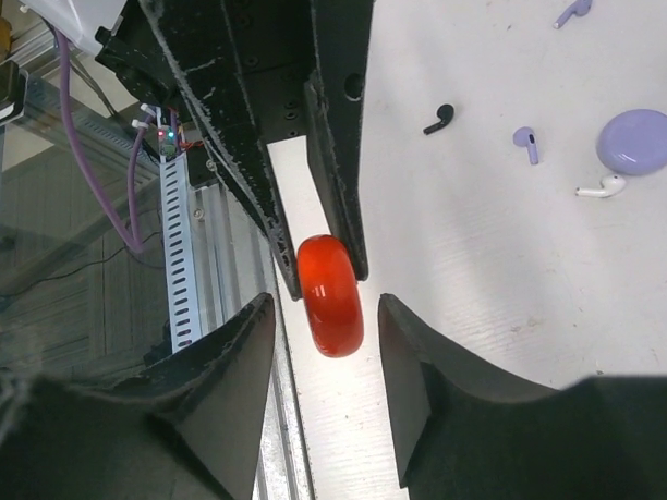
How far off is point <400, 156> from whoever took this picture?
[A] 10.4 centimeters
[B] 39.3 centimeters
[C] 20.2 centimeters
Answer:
B
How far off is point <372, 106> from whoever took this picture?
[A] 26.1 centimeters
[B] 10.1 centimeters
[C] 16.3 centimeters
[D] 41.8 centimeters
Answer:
D
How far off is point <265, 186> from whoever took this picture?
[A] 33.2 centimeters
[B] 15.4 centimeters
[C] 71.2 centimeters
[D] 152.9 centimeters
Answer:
B
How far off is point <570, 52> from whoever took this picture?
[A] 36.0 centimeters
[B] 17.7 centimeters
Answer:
A
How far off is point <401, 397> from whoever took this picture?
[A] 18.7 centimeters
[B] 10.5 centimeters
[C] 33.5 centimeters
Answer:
B
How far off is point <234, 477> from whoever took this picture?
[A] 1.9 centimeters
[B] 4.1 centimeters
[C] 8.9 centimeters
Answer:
C
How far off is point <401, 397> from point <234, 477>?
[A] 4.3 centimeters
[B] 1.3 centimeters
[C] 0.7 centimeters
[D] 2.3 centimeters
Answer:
A
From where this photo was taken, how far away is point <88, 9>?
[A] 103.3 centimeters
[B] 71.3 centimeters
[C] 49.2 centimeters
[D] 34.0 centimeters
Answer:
D
